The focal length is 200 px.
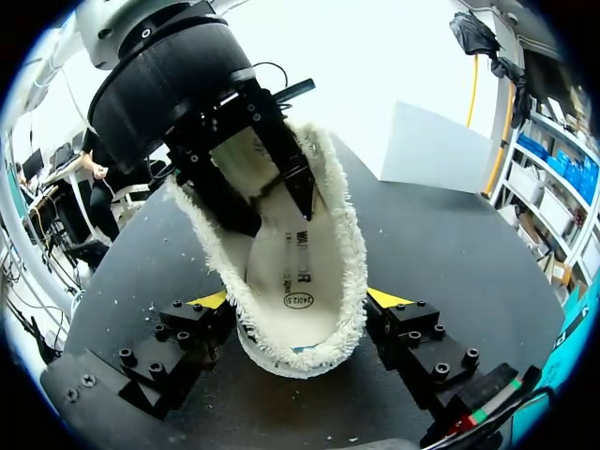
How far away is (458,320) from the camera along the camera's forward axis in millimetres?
112

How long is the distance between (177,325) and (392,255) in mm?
178

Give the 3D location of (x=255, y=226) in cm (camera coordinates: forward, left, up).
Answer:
(15.4, 3.7, -0.3)

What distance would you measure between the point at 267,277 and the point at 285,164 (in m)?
0.07

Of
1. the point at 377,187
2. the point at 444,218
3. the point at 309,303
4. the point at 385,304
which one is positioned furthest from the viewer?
the point at 377,187

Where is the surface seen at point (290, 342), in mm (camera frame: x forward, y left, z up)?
(84, 6, -59)

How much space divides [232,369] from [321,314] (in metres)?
0.07

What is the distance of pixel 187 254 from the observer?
157mm

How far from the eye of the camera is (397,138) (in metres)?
0.27

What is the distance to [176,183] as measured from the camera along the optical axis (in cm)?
11.3

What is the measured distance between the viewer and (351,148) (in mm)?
440

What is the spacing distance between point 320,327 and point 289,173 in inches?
3.69

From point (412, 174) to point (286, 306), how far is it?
0.32m

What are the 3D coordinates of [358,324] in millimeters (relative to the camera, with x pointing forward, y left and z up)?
(79, -26, -46)

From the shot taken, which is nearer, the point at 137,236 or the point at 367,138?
the point at 137,236

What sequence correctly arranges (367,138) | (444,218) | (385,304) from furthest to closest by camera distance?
1. (367,138)
2. (444,218)
3. (385,304)

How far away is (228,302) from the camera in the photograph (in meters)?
0.09

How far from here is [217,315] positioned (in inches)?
3.07

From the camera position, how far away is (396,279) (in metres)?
0.15

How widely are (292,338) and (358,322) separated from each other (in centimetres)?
3.4

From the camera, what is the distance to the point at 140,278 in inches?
4.97

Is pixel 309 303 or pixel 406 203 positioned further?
pixel 406 203

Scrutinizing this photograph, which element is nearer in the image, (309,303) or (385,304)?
(385,304)
